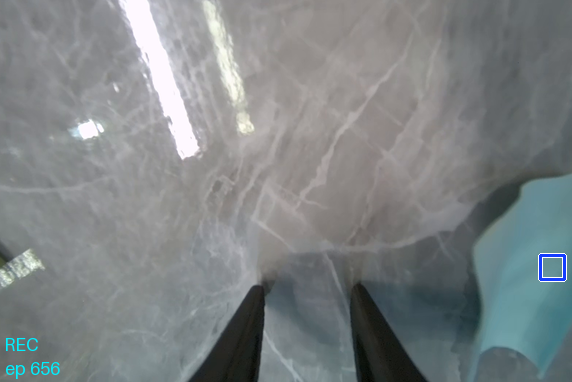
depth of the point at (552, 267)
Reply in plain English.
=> The distance from the camera to the point at (552, 267) comes out to 3.5 inches.
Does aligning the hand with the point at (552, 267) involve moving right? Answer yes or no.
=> Yes.
